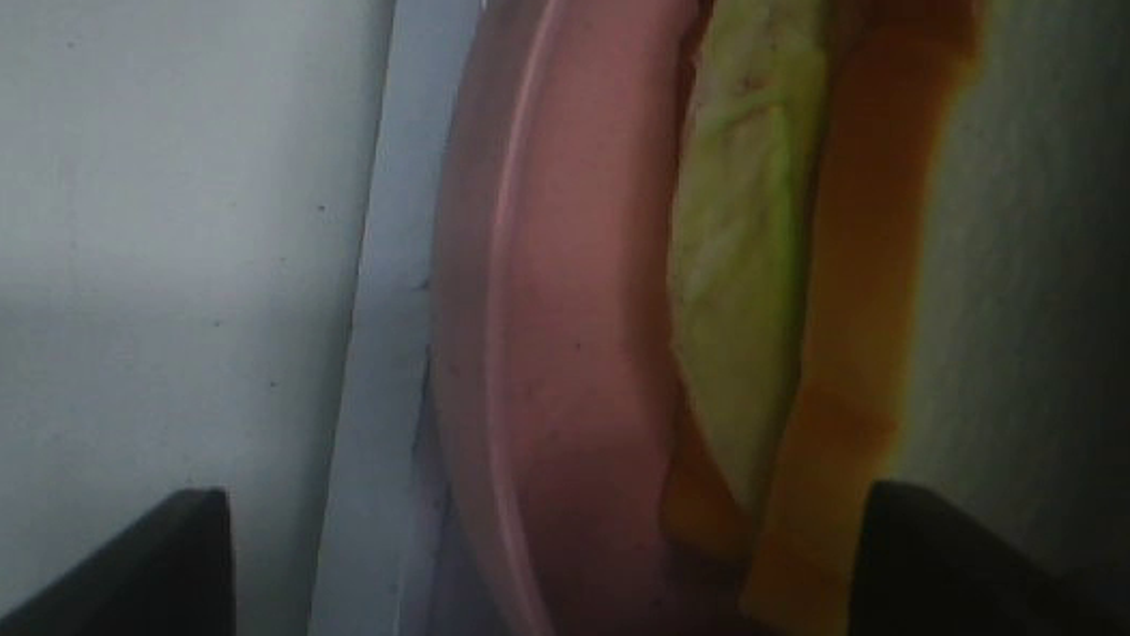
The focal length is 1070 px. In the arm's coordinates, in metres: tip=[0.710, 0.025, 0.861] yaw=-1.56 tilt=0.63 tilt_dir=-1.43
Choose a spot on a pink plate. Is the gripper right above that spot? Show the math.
Pink plate: pixel (585, 488)
Spot straight below the gripper: (186, 310)
Error right in the picture ≈ 0.048 m
Error up in the picture ≈ -0.027 m
Picture right, in the arm's axes = (cos(yaw), sin(yaw)) = (cos(-1.56), sin(-1.56)) = (0.011, -1.000)
Picture up, in the arm's axes = (-sin(yaw), cos(yaw)) = (1.000, 0.011)
Move = error right × picture right + error up × picture up = 0.048 × (0.011, -1.000) + (-0.027) × (1.000, 0.011) = (-0.026, -0.048) m
Goal = tip + move = (0.710, 0.025) + (-0.026, -0.048) = (0.684, -0.023) m
Length of the move = √((-0.026)² + (-0.048)²) = 0.055 m
Lined up (within 0.02 m)? 0.055 ≥ 0.02, so no
